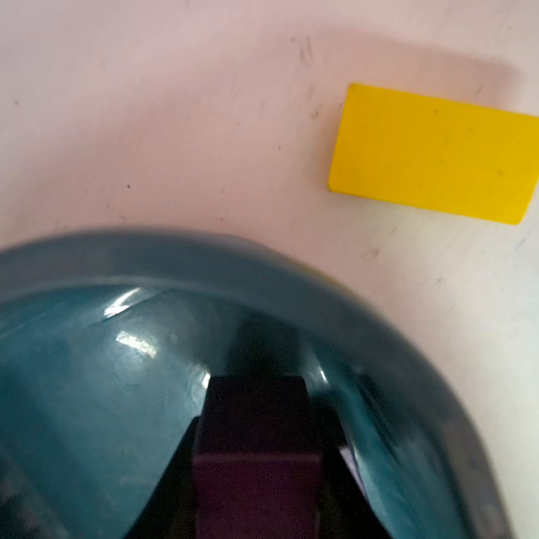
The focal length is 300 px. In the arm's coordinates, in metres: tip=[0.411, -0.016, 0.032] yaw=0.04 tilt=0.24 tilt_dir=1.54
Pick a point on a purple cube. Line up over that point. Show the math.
Purple cube: at (258, 455)
Where the gripper would land: (253, 435)
Error right in the image ≈ 0.001 m
Error up in the image ≈ 0.014 m, after correcting for the viewing angle (in raw pixels, the point is below the landing spot)
Image right, in the arm's axes = (cos(yaw), sin(yaw)) = (cos(0.04), sin(0.04)) = (0.999, 0.040)
Image up, in the arm's axes = (-sin(yaw), cos(yaw)) = (-0.040, 0.999)
Move = error right × image right + error up × image up = 0.001 × (0.999, 0.040) + 0.014 × (-0.040, 0.999) = (0.000, 0.014) m
Target = tip + move = (0.411, -0.016) + (0.000, 0.014) = (0.411, -0.002) m
Length of the move = √(0.000² + 0.014²) = 0.014 m
Already lined up (within 0.02 m)? 0.014 < 0.02, so yes
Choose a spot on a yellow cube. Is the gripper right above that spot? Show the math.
Yellow cube: at (423, 152)
Where the gripper would land: (253, 435)
Error right in the image ≈ 0.043 m
Error up in the image ≈ 0.078 m
Image right, in the arm's axes = (cos(yaw), sin(yaw)) = (cos(0.04), sin(0.04)) = (0.999, 0.040)
Image up, in the arm's axes = (-sin(yaw), cos(yaw)) = (-0.040, 0.999)
Move = error right × image right + error up × image up = 0.043 × (0.999, 0.040) + 0.078 × (-0.040, 0.999) = (0.040, 0.080) m
Target = tip + move = (0.411, -0.016) + (0.040, 0.080) = (0.451, 0.064) m
Length of the move = √(0.040² + 0.080²) = 0.089 m
Lined up (within 0.02 m)? 0.089 ≥ 0.02, so no
